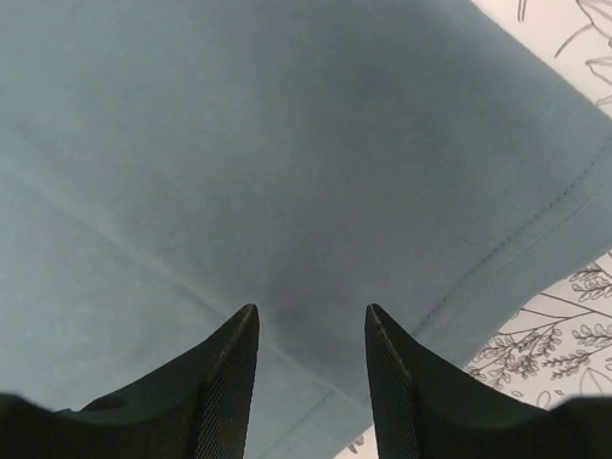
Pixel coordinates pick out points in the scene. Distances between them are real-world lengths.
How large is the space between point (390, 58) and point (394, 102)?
1.2 cm

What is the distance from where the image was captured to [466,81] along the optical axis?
5.51 inches

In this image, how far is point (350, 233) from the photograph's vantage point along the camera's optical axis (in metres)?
0.162

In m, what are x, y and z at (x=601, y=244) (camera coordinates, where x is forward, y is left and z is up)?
(0.152, -0.096, -0.005)

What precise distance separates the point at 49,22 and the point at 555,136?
0.507 ft

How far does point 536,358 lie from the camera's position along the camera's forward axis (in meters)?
0.176

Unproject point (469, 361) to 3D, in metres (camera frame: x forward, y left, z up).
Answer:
(0.178, -0.062, -0.050)

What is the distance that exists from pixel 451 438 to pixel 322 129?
113 mm

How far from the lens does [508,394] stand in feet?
0.602

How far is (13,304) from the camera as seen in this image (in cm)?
18.6

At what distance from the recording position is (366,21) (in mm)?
137

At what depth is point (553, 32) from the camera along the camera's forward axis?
13.5 centimetres

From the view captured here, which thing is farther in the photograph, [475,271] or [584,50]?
[475,271]

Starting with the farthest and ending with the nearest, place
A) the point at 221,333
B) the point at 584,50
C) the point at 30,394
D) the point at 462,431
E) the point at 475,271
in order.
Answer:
the point at 30,394 > the point at 475,271 > the point at 584,50 > the point at 221,333 > the point at 462,431

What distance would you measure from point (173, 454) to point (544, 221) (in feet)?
0.442

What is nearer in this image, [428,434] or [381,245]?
[428,434]

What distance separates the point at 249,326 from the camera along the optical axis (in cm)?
12.6

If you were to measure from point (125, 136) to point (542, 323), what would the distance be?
15.9 centimetres

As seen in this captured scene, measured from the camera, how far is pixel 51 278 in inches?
7.08

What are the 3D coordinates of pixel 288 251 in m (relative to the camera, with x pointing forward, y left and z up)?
(0.167, 0.006, -0.008)

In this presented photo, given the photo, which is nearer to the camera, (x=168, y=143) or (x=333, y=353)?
(x=168, y=143)

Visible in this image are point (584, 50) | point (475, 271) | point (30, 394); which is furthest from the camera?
point (30, 394)

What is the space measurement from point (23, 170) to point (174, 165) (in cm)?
5.3
